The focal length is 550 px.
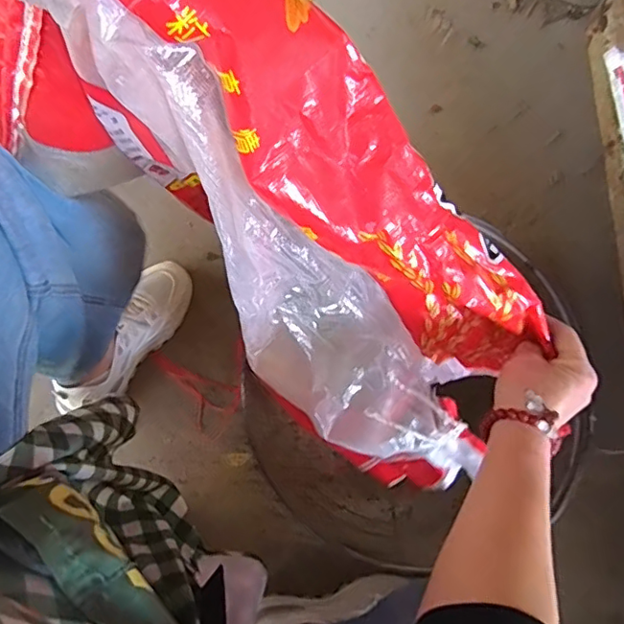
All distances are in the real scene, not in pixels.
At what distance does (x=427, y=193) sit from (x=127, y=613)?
356 mm

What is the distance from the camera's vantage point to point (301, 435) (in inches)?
30.78

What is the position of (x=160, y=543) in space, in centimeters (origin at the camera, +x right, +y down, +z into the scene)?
(-15.2, 22.8, 56.0)

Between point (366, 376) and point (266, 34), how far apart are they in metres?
0.317

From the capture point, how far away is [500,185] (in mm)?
885

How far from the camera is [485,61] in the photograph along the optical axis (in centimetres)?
91.3

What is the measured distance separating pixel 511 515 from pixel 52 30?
400 mm

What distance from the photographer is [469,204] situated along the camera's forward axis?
2.871 ft

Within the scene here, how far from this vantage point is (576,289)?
83.1 cm

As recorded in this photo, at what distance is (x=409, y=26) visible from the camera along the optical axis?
0.916 m

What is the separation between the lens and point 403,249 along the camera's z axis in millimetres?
377

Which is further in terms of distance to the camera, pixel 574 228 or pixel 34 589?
pixel 574 228

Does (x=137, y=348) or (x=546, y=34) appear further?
(x=546, y=34)

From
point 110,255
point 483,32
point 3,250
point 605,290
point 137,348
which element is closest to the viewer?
point 3,250

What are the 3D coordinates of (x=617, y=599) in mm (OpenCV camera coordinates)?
(388, 364, 773)

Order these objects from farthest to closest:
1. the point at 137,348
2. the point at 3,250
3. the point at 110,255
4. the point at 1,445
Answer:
1. the point at 137,348
2. the point at 110,255
3. the point at 1,445
4. the point at 3,250

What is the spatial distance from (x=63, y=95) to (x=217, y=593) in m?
0.407

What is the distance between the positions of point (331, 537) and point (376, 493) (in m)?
0.083

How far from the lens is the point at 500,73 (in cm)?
91.4

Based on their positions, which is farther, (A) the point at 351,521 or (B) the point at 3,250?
(A) the point at 351,521

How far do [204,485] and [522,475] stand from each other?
19.11 inches

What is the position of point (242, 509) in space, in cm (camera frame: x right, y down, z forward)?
(-9.5, 26.0, 75.4)

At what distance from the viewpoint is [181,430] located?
762mm
